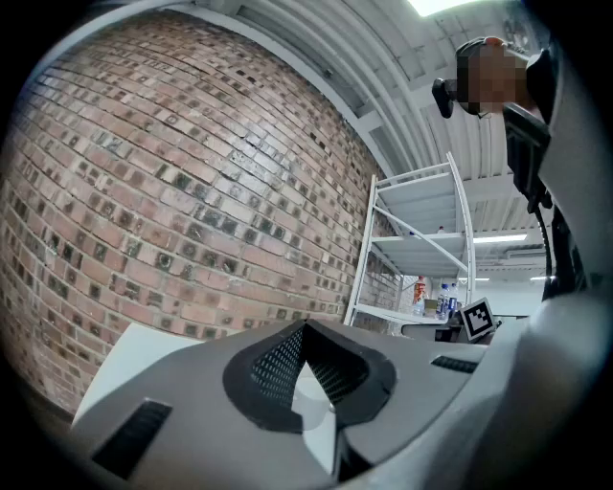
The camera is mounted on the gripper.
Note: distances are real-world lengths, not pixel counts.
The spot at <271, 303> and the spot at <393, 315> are 23.2 inches apart.
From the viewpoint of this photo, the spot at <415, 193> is 35.4 inches away.
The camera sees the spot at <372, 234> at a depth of 42.1 inches.
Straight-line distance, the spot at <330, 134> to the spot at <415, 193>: 29.4 inches.
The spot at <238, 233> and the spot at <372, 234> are 37.8 inches apart.
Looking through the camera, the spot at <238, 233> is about 18.7 inches away.
